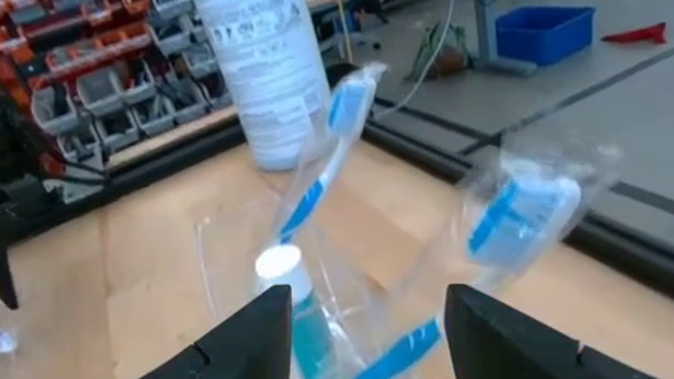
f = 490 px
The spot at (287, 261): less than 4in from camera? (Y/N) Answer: N.
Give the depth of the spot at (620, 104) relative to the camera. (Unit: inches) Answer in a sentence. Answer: The distance from the camera to the spot at (620, 104) is 88.6in.
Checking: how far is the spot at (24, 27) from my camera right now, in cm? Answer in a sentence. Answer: The spot at (24, 27) appears at a camera distance of 192.1cm.
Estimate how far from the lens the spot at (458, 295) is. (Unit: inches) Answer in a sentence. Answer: Measured from the camera, the spot at (458, 295) is 3.9in away.
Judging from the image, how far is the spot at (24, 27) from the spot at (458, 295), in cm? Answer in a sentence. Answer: From the spot at (24, 27) to the spot at (458, 295) it is 231.7cm.
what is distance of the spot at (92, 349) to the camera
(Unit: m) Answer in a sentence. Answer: The distance between the lens and the spot at (92, 349) is 0.349m.
